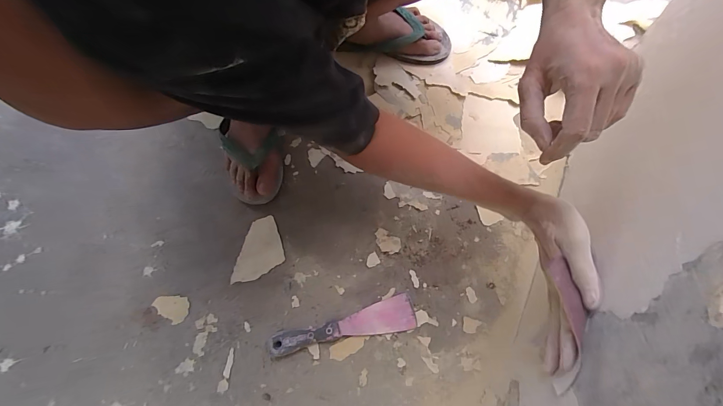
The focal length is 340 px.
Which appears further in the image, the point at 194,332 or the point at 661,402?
the point at 194,332

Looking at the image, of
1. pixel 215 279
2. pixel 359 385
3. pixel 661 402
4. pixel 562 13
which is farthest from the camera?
pixel 215 279

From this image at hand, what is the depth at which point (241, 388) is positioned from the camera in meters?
0.464

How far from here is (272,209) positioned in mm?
548

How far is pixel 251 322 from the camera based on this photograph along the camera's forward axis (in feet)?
1.624

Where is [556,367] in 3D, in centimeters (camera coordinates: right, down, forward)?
(18.0, 15.2, 30.9)

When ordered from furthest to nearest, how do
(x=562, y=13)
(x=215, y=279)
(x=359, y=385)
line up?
(x=215, y=279), (x=359, y=385), (x=562, y=13)

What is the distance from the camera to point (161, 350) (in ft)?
1.592

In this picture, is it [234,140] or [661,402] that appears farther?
[234,140]

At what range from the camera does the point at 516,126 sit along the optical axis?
0.582 metres

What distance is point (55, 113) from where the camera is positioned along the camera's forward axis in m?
0.239

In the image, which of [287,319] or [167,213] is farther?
[167,213]

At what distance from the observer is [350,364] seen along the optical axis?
0.467 meters

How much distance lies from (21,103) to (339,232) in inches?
14.80

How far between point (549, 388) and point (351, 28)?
0.381 meters

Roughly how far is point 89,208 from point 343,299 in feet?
1.489

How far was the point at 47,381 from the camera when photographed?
49.6cm

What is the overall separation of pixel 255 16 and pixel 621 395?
1.105ft

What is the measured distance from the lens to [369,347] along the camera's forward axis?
0.472m

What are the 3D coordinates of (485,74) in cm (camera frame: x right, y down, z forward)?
(23.1, -23.9, 62.4)

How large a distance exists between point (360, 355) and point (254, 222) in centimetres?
25.5

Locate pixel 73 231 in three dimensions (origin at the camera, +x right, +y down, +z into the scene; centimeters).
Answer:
(-46.5, 4.7, 56.6)

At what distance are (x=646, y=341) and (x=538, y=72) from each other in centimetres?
21.2
